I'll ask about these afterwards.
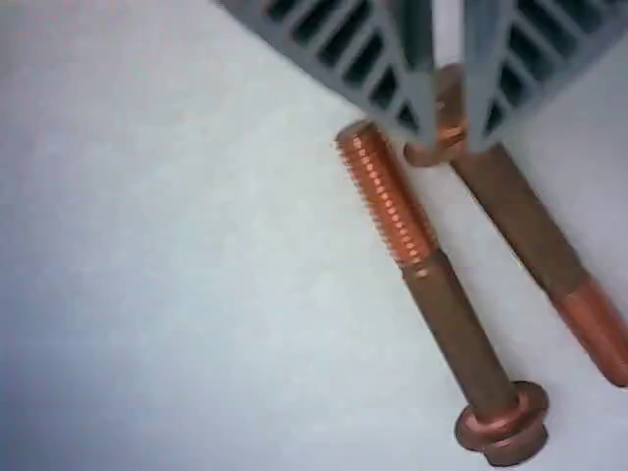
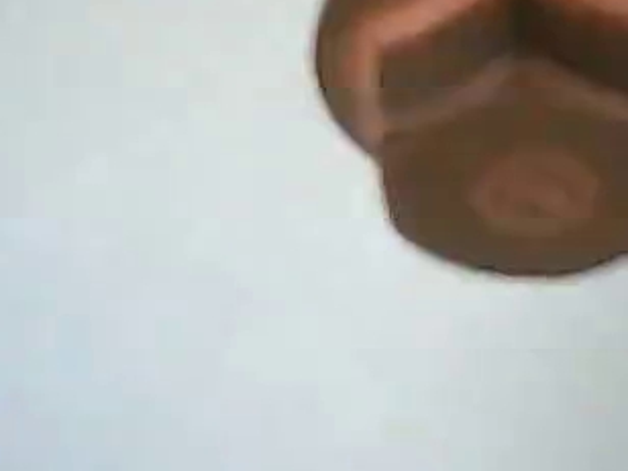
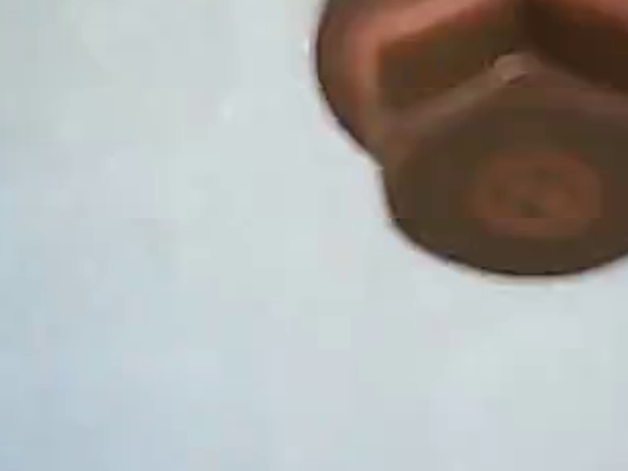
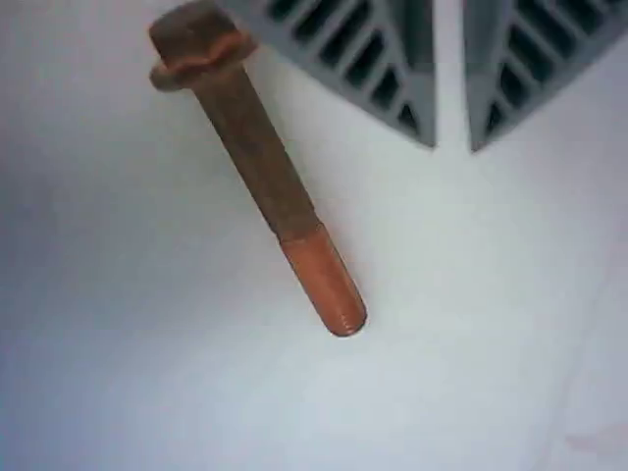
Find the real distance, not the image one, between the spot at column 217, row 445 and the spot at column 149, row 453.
2.6 cm
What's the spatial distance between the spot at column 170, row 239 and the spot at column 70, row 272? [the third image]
2.7 cm
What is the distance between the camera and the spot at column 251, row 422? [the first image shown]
16.3 cm
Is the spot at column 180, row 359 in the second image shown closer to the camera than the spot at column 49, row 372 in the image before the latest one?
yes
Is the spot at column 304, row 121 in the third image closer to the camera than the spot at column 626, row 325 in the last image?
no
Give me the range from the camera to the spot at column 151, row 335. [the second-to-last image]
23.5 cm
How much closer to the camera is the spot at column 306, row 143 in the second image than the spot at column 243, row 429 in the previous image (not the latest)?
7.1 cm
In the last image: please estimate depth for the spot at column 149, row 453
16.8 cm
